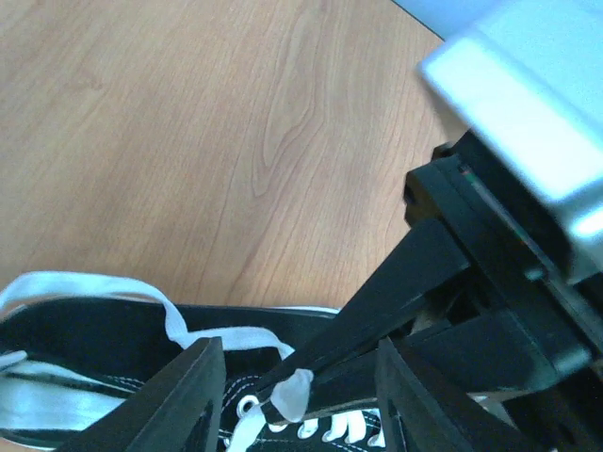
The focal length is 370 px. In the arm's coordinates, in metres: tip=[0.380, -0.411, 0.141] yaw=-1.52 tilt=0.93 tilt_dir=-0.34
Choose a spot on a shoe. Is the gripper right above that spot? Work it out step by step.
Shoe: at (82, 347)
Going straight down, the gripper lands at: (224, 369)
Error right in the picture ~ -0.054 m
Error up in the picture ~ 0.008 m
Picture right, in the arm's axes = (cos(yaw), sin(yaw)) = (cos(-1.52), sin(-1.52)) = (0.051, -0.999)
Picture up, in the arm's axes = (-sin(yaw), cos(yaw)) = (0.999, 0.051)
Move = error right * picture right + error up * picture up = -0.054 * (0.051, -0.999) + 0.008 * (0.999, 0.051) = (0.005, 0.054) m
Target = tip + move = (0.380, -0.411) + (0.005, 0.054) = (0.385, -0.357) m
Distance to move = sqrt(0.005**2 + 0.054**2) = 0.054 m
Lined up (within 0.02 m)? 0.054 >= 0.02, so no
